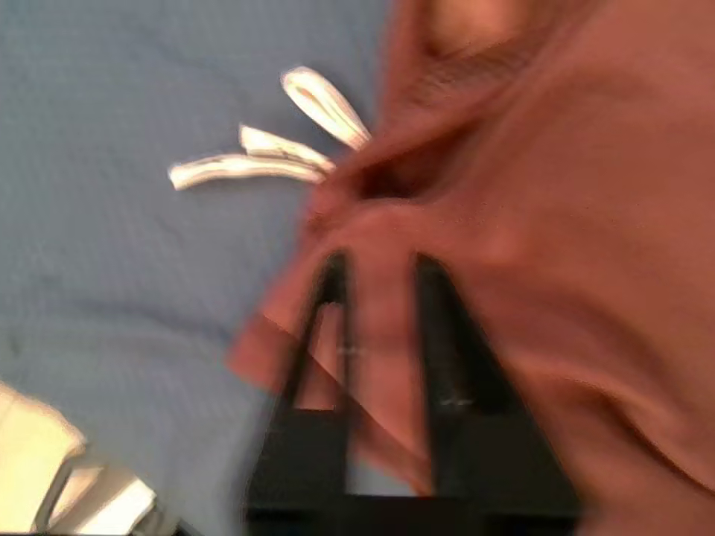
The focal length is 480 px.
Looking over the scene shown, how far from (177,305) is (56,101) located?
121mm

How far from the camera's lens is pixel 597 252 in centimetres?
16.4

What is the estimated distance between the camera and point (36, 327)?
25.1 cm

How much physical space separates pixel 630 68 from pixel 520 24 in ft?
0.14

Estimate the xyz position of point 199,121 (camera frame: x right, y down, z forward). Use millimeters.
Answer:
(-77, -71, 229)

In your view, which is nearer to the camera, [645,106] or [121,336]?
[645,106]

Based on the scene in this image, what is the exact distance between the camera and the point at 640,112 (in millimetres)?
158

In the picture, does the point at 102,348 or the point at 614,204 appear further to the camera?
the point at 102,348

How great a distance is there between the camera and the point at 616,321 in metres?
0.17

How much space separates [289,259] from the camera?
22.9cm

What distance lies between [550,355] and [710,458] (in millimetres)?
62

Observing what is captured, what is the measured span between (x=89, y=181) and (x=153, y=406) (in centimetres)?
12.1

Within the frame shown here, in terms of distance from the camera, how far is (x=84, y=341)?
247mm

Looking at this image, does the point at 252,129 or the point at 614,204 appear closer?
the point at 614,204

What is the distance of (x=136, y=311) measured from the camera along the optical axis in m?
0.24

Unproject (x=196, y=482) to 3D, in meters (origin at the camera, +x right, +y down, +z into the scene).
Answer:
(-0.086, 0.114, 0.250)

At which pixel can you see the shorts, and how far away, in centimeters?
(604,223), 16.3 centimeters

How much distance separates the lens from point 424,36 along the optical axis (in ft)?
0.57
